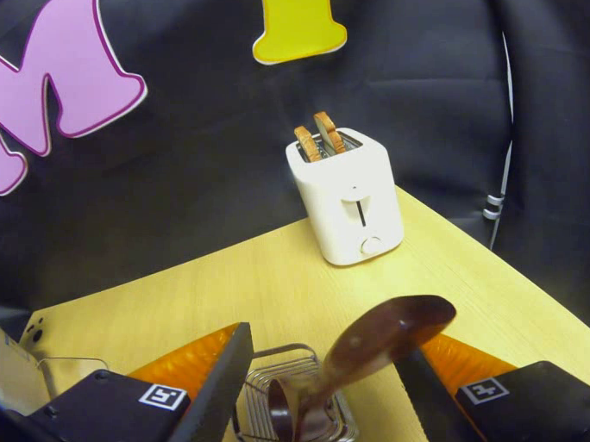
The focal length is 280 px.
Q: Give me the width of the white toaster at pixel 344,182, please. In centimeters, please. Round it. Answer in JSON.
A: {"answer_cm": 11}
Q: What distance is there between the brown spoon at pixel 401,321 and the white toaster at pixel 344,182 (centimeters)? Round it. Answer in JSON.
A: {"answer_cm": 24}
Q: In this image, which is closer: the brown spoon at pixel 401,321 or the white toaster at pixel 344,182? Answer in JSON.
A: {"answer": "brown spoon"}
